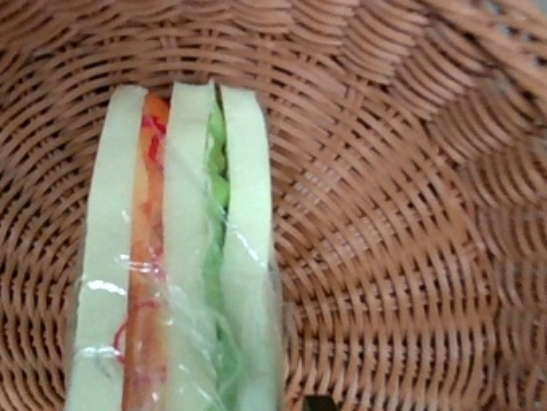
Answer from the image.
Distance of the sandwich at (175, 295) from the lens? Round it.
Answer:
0.15 m
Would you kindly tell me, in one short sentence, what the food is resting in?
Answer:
The wrapped sandwich is in a woven basket.
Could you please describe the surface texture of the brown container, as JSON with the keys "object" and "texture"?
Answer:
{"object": "basket", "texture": "woven wicker"}
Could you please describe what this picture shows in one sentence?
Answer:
A sandwich in clear plastic wrap, with pale bread and orange and green fillings, lies in a brown woven basket.
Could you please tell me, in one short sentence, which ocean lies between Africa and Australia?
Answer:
The Indian Ocean lies between Africa and Australia.
What's the depth of point (494, 286) in this frame? Round it.
Answer:
0.22 m
What's the depth to point (73, 65)? Round it.
Answer:
0.21 m
How much distance separates the camera from point (131, 261)? Round it.
Answer:
0.16 m
